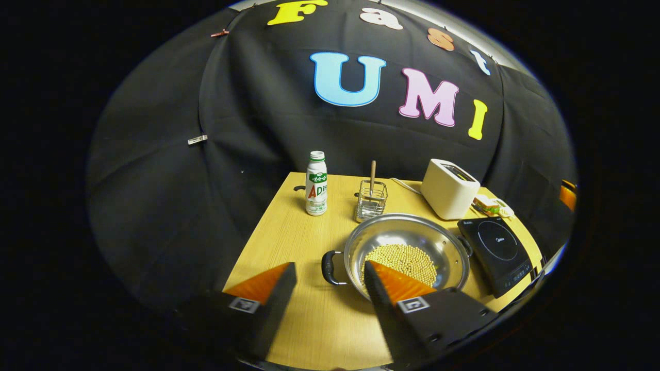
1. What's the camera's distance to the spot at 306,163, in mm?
approximately 746 millimetres
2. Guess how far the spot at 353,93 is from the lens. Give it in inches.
approximately 23 inches
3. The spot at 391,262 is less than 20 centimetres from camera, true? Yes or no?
no
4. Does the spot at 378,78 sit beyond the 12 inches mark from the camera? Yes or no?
yes
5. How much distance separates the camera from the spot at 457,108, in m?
approximately 0.61 metres
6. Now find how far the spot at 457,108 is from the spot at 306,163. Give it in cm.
approximately 89 centimetres
